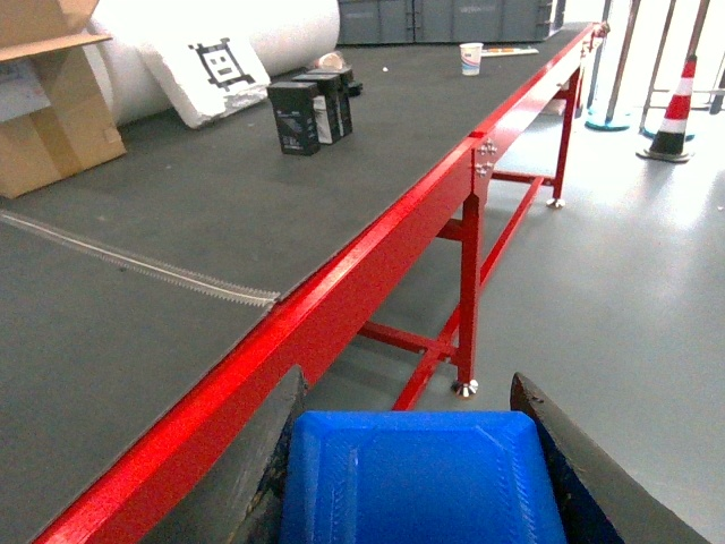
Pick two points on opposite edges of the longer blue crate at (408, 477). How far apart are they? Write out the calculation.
Physical size ≈ 3.9 cm
Endpoints: (288, 477), (547, 477)
Size in pixels = 547 − 288 = 259 px
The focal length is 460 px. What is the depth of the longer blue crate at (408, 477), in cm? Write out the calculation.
Depth = focal length × physical size ÷ size in pixels = 460 × 3.9 ÷ 259 = 6.9 cm
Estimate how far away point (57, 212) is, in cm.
81.2
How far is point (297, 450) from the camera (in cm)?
7.2
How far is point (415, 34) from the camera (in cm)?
213.4
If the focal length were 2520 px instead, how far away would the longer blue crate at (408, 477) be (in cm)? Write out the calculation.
Depth = focal length × physical size ÷ size in pixels = 2520 × 3.9 ÷ 259 = 37.9 cm
